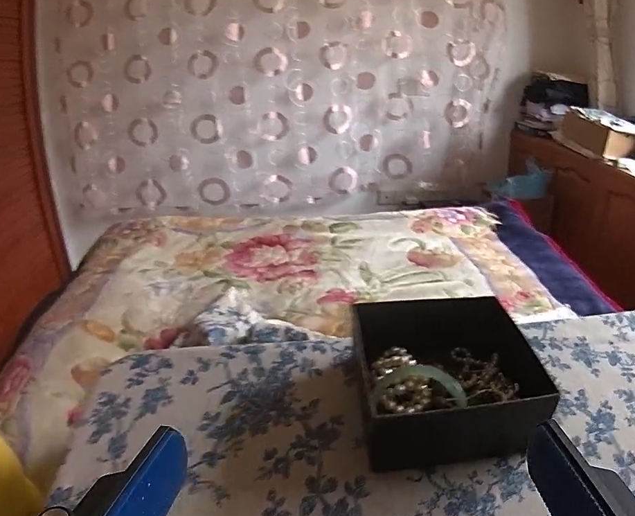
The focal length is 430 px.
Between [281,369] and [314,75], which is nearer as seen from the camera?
[281,369]

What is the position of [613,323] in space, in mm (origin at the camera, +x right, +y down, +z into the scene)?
(328, 65, 387)

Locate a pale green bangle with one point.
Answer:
(421, 384)

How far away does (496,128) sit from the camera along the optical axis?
2.11 m

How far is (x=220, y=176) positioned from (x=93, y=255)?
0.97 meters

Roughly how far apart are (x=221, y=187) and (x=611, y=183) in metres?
1.80

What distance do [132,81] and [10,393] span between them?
1.67 m

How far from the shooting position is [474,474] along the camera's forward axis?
0.24 m

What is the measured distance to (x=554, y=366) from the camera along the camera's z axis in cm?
33.7

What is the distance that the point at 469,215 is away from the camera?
4.801 feet

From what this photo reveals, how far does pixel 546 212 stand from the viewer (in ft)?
5.92

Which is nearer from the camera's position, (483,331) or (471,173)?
(483,331)

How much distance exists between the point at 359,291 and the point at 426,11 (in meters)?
1.59

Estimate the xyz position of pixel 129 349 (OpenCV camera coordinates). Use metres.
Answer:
(-0.393, 0.178, 0.809)

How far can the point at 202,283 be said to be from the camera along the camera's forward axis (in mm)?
1100

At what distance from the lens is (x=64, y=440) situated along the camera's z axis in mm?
550

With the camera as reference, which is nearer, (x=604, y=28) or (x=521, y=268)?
(x=521, y=268)

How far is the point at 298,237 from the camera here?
1.33 m

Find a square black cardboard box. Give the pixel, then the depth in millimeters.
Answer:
[455, 432], 238 millimeters
